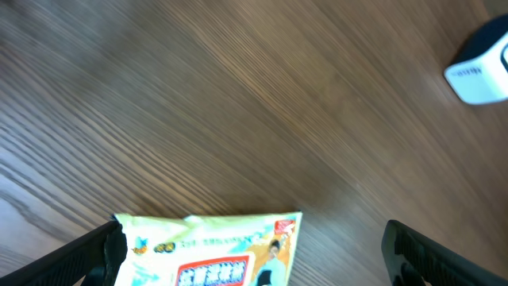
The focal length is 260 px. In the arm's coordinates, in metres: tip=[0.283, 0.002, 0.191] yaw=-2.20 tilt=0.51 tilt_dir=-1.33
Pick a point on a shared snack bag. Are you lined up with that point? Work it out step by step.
Shared snack bag: pixel (196, 250)
Where the gripper would land: (191, 160)
Offset right in the image ≈ 0.000 m
Offset up in the image ≈ -0.092 m
Image right, in the arm's axes = (cos(yaw), sin(yaw)) = (cos(-2.20), sin(-2.20)) = (-0.589, -0.808)
Image up, in the arm's axes = (-sin(yaw), cos(yaw)) = (0.808, -0.589)
Move = offset right · image right + offset up · image up = 0.000 · (-0.589, -0.808) + (-0.092) · (0.808, -0.589) = (-0.074, 0.054) m
New position = tip + move = (0.283, 0.002) + (-0.074, 0.054) = (0.209, 0.056) m
Length of the move = √((-0.074)² + 0.054²) = 0.092 m
Lined up (within 0.02 m)? 0.092 ≥ 0.02, so no
